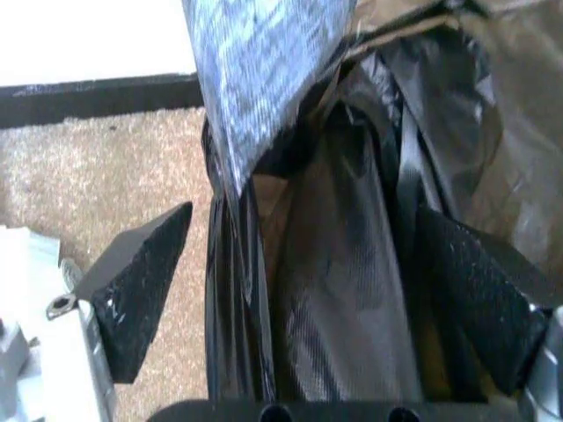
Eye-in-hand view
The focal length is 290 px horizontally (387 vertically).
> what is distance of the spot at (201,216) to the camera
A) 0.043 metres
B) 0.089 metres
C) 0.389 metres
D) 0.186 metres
C)
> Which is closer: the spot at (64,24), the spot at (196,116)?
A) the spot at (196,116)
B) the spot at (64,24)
B)
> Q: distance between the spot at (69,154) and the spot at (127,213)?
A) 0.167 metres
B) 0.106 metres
B)
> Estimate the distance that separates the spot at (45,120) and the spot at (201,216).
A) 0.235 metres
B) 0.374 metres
A)
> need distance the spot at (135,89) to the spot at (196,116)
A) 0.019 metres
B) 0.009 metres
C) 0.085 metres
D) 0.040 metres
C)
